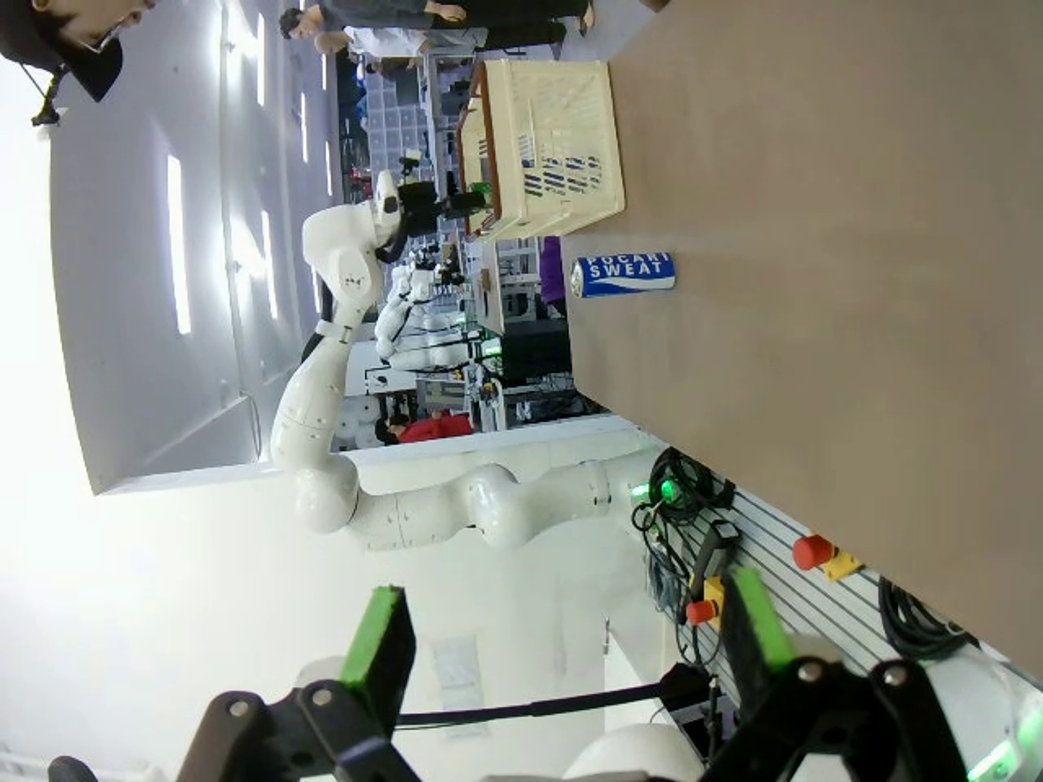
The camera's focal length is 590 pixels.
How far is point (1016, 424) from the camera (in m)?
0.28
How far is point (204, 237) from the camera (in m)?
3.31
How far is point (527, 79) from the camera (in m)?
0.80
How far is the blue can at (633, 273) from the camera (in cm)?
78.5
